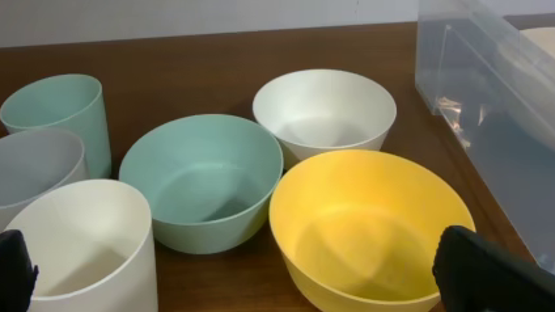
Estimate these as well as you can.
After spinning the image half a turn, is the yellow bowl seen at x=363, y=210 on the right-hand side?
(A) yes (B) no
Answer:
B
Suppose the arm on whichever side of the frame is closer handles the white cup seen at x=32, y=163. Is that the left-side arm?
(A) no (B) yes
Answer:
B
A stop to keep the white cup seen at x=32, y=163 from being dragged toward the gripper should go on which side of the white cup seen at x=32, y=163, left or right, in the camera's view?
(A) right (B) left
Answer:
A
